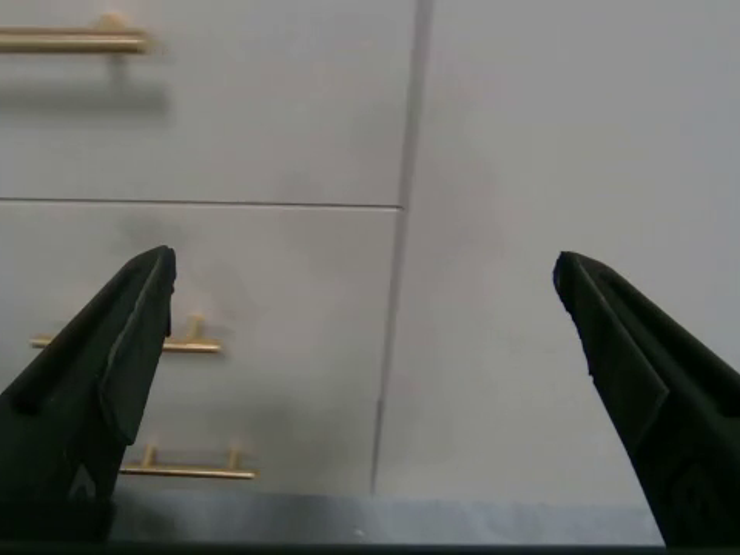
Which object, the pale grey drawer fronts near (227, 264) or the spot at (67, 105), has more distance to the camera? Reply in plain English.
Of the pale grey drawer fronts near (227, 264) and the spot at (67, 105), the more remote from the camera is the pale grey drawer fronts near (227, 264).
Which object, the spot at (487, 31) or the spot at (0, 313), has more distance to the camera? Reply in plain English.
Of the spot at (487, 31) and the spot at (0, 313), the more remote from the camera is the spot at (0, 313).
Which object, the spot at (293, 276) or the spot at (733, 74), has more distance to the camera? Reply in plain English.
Of the spot at (293, 276) and the spot at (733, 74), the more remote from the camera is the spot at (293, 276).
